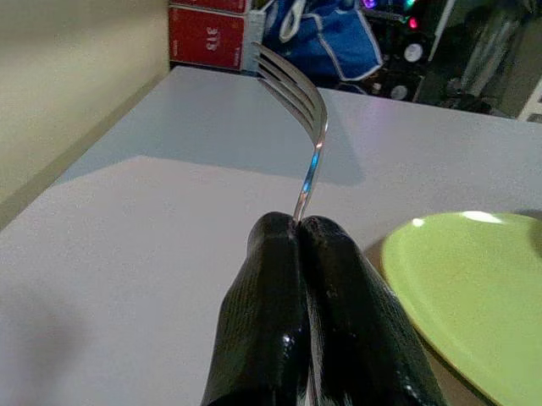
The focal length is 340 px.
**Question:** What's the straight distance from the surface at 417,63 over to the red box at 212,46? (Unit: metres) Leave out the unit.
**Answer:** 0.577

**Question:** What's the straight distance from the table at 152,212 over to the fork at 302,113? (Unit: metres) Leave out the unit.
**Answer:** 0.190

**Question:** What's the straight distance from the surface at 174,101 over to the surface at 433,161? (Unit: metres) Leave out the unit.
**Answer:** 0.360

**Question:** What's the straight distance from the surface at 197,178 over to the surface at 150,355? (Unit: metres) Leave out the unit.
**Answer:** 0.181

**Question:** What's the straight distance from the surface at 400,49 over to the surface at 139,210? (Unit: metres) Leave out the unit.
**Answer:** 0.889

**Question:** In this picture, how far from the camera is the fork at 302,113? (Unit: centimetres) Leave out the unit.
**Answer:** 11.8

